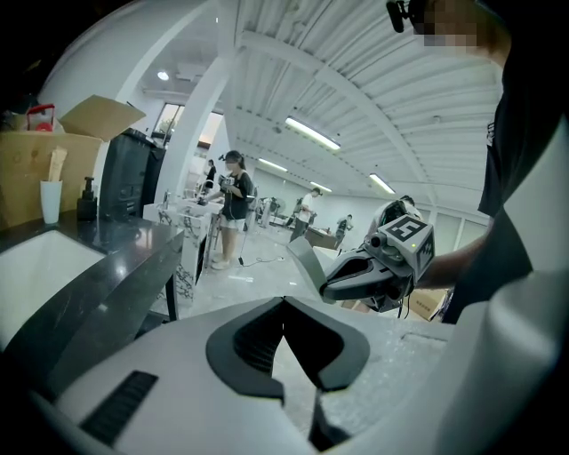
Query: Is distance camera to point (330, 148) smaller than 700 centimetres?
Options: Yes | No
Result: Yes
Query: Which is the closer of the two, point (340, 275) or point (318, 125)?
Options: point (340, 275) | point (318, 125)
Result: point (340, 275)
Query: What distance is point (272, 181) from the camera at?
Options: 440 centimetres | 1066 centimetres | 685 centimetres | 283 centimetres
Result: 440 centimetres
Query: Camera distance of the dish at pixel (307, 266)?
Options: 29 centimetres | 18 centimetres | 11 centimetres | 46 centimetres
Result: 18 centimetres
Query: Depth to point (398, 275), please.
Options: 28 centimetres | 14 centimetres
Result: 14 centimetres
Query: Does point (290, 148) fall at a range of less than 600 centimetres from the camera?
Options: No | Yes
Result: Yes
Query: Can you tell how far point (383, 177) is from the camera?
Options: 667 centimetres | 319 centimetres | 2913 centimetres | 1394 centimetres
Result: 319 centimetres
